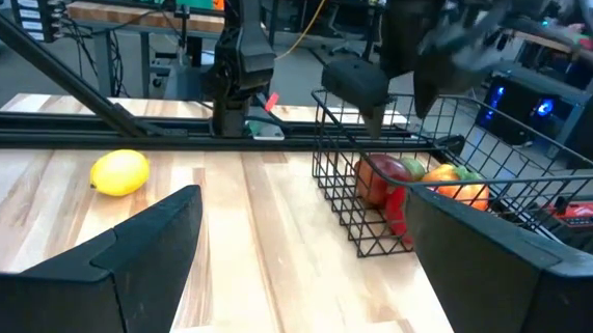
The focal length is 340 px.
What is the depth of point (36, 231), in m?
0.336
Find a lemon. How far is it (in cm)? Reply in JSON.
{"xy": [120, 169], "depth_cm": 38.2}
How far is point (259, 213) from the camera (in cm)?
41.3
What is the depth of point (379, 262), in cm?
36.9
